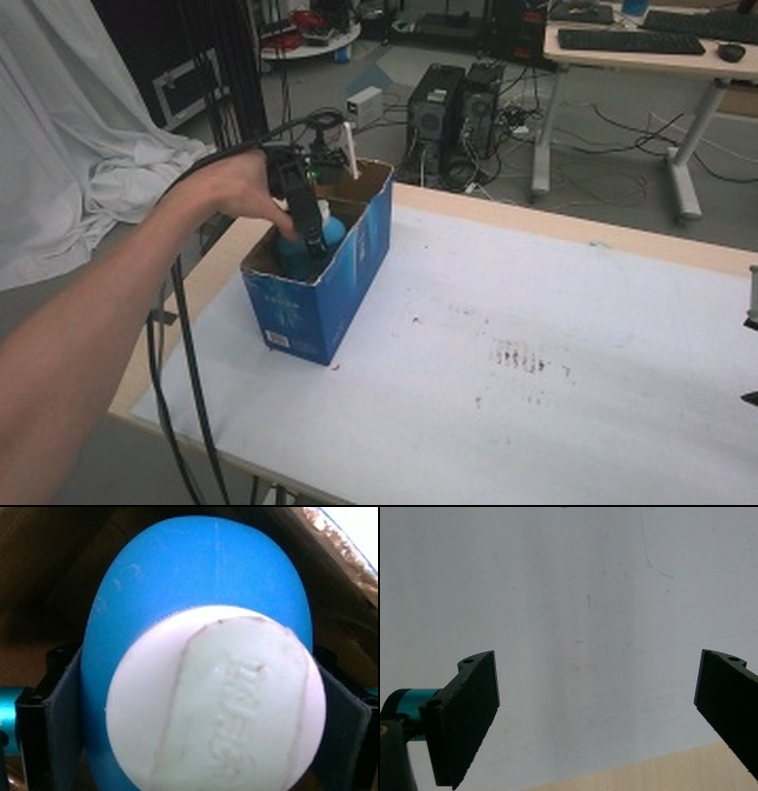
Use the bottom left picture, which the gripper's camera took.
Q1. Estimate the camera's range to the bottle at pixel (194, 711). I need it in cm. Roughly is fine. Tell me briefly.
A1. Estimated at 6 centimetres.

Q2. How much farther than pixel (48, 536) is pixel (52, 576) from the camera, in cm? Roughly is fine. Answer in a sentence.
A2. Pixel (52, 576) sits 6 centimetres further back.

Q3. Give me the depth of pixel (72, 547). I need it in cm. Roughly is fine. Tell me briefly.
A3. Looks like 20 centimetres.

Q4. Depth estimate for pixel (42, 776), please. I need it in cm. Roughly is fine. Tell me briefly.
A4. 7 centimetres, roughly.

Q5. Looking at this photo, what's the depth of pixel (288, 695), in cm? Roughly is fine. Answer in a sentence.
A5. Pixel (288, 695) sits about 7 centimetres away.

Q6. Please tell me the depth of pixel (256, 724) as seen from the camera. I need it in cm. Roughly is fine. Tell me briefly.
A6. Approximately 7 centimetres.

